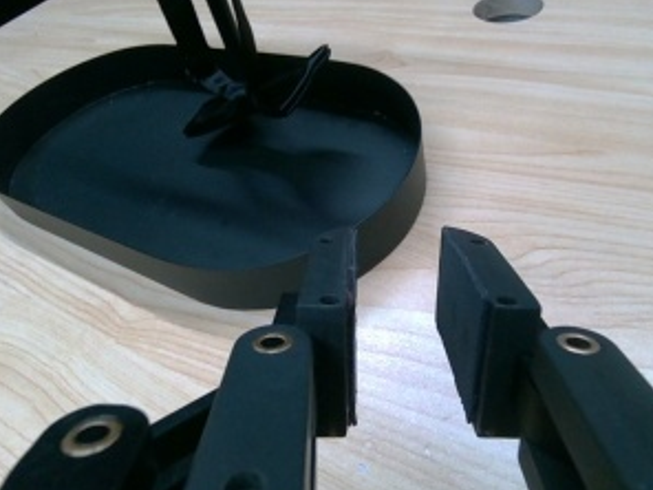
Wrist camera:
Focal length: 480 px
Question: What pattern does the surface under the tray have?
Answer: It has a streaky, light wood-grain pattern.

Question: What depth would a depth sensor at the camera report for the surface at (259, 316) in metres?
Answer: 0.212 m

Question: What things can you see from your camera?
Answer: I can see my gripper's jaws, a black tray, a dark object reaching into the tray, a wooden tabletop and a round grey spot on it.

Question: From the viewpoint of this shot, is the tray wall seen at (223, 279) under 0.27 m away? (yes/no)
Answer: Yes

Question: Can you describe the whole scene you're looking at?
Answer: My two dark gripper jaws are open above a pale wooden surface. Beyond them is a shallow black tray with rounded ends, and a dark, jointed-looking object reaches down into it from above. A round grey spot, possibly a hole, is visible in the surface near the top right.

